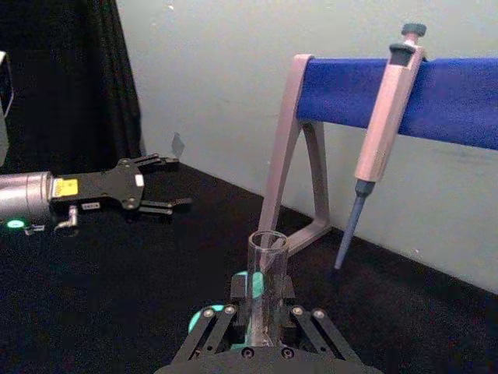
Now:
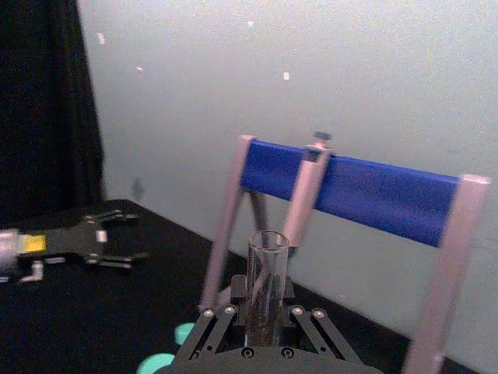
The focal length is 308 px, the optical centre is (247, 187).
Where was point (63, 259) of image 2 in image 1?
[98, 205]
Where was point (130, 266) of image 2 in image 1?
[171, 212]
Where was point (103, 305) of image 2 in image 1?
[146, 258]
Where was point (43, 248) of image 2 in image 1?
[77, 192]
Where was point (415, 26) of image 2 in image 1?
out of view
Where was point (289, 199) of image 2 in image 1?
[362, 123]
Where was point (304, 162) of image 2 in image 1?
[389, 67]
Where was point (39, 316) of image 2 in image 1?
[83, 267]
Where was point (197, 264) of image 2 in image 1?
[244, 217]
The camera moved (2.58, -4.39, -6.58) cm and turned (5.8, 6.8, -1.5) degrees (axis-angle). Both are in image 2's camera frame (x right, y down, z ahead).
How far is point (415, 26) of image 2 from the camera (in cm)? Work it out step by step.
In image 1: out of view, so can't triangulate
Depth ~ 37.1 cm
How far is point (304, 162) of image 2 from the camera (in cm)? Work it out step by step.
In image 1: (389, 67)
Lens distortion: small
Corrected for the turn = (389, 67) rotated by (-5.8, -6.8, 1.5) degrees = (346, 109)
Disparity in y = 109 - 162 = -53 px
Pixels from centre = 109 - 187 = -78 px
Depth = (focal length * move down - pixels from centre * move ahead) / disparity = (308 * (-4.39) - (-78) * (-6.58)) / (-53) = (-1352.12 - 513.24) / (-53) = -1865.36 / (-53) = 35.2 cm
